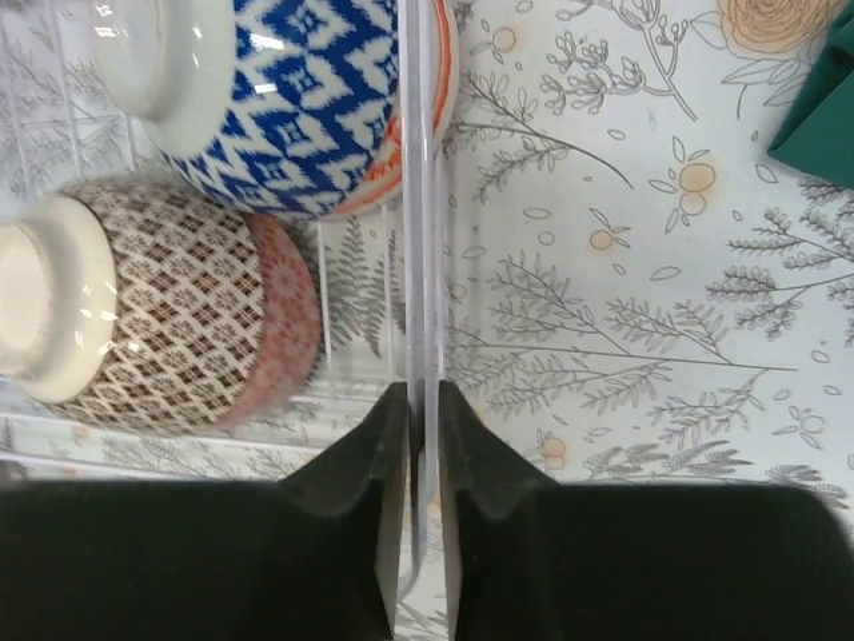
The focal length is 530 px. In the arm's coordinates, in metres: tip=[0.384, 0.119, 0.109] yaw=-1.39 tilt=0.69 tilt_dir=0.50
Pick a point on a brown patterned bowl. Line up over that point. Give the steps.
Brown patterned bowl: at (211, 314)
Going straight down, the gripper lands at: (478, 323)
Gap right in the picture ≈ -0.087 m
Gap up in the picture ≈ 0.014 m
Picture right, in the arm's axes = (cos(yaw), sin(yaw)) = (cos(-1.39), sin(-1.39)) = (0.180, -0.984)
Picture up, in the arm's axes = (-sin(yaw), cos(yaw)) = (0.984, 0.180)
Move = gap right × picture right + gap up × picture up = -0.087 × (0.180, -0.984) + 0.014 × (0.984, 0.180) = (-0.002, 0.088) m
New position = tip + move = (0.384, 0.119) + (-0.002, 0.088) = (0.382, 0.207) m
Distance to move = √((-0.002)² + 0.088²) = 0.088 m
Lined up to begin with (within 0.02 m)? 0.088 ≥ 0.02, so no
